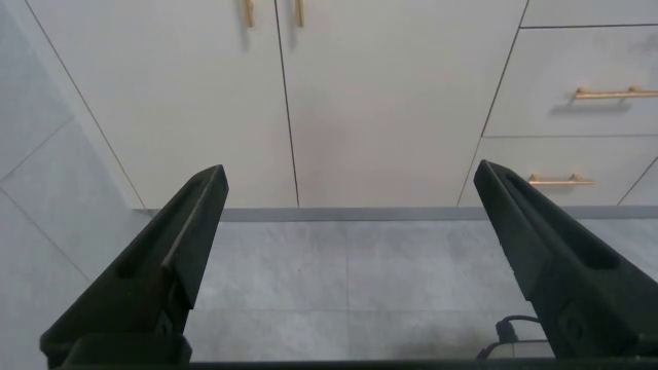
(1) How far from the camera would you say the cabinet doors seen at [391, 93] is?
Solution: Approximately 0.660 metres.
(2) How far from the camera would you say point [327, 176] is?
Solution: Approximately 0.817 metres.
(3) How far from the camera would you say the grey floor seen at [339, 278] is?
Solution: Approximately 0.883 metres.
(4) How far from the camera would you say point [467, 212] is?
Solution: Approximately 1.008 metres.
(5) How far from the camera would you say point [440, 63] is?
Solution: Approximately 0.618 metres.
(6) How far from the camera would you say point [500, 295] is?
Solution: Approximately 0.841 metres.
